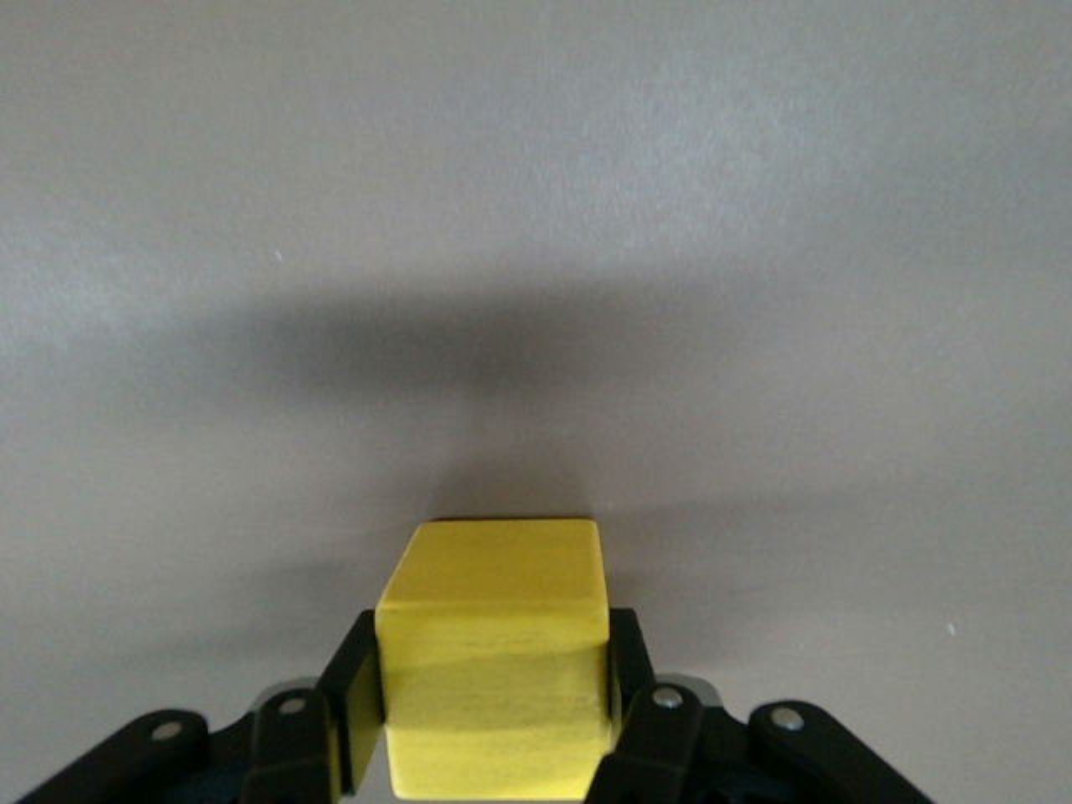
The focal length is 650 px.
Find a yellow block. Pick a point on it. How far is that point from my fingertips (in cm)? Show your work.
Where the fingertips would meet: pixel (497, 640), depth ~ 16.4 cm
Yellow block: pixel (493, 628), depth ~ 13.5 cm
Forward = object depth - fingertip depth = 13.5 - 16.4 = -2.9 cm
Right of the fingertips ~ 0.1 cm
Down from the fingertips ~ -1.3 cm
Total distance = sqrt(forward**2 + right**2 + down**2) = sqrt((-2.9)**2 + 0.1**2 + (-1.3)**2) = 3.2 cm
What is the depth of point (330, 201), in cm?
16.5
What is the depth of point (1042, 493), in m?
0.17
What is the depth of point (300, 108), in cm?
16.0
